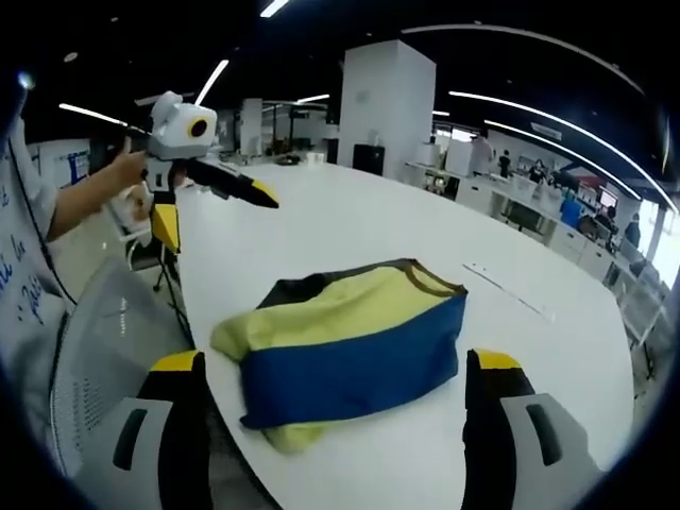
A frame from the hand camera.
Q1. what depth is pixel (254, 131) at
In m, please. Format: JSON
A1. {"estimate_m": 5.718}

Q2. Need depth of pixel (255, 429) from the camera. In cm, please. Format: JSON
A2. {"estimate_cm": 18.0}

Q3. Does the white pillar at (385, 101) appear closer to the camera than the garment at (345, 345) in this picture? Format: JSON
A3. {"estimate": false}

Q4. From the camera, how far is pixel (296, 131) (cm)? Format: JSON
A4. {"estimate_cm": 597.3}

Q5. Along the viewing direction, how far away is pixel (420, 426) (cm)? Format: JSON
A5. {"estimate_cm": 19.1}

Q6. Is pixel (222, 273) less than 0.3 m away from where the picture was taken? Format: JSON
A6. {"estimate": false}

